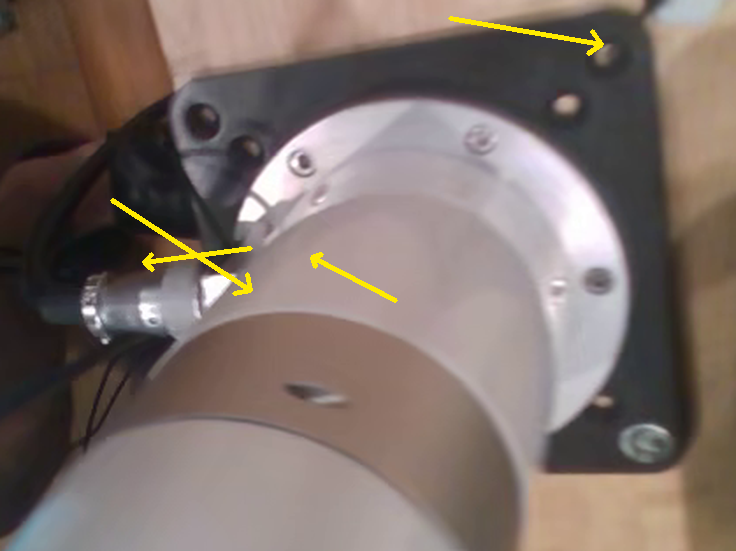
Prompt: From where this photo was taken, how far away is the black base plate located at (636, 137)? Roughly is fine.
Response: Looks like 31 centimetres.

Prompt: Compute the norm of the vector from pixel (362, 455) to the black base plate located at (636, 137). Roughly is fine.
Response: That's roughly 17 centimetres.

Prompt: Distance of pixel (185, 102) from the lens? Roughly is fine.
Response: Its depth is about 34 centimetres.

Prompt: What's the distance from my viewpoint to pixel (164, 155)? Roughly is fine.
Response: Roughly 35 centimetres from the viewpoint.

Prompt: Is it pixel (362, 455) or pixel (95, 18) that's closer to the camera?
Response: Looks like pixel (362, 455).

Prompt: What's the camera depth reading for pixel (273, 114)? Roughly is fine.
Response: Depth: 33 centimetres.

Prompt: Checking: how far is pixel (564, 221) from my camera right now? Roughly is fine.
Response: The camera is 30 centimetres from pixel (564, 221).

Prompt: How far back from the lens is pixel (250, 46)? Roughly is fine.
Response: About 33 centimetres from the camera.

